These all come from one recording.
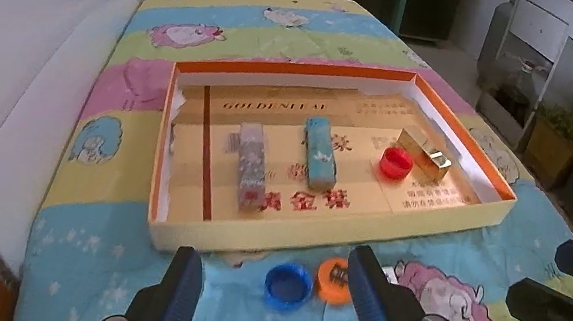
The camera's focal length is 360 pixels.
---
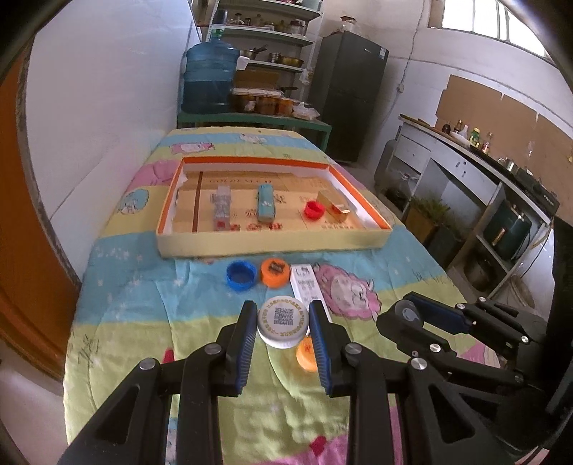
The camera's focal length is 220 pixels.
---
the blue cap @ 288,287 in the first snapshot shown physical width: 3.1 centimeters
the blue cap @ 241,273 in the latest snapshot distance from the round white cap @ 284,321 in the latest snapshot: 11.1 centimeters
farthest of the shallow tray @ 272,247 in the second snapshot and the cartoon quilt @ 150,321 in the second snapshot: The shallow tray
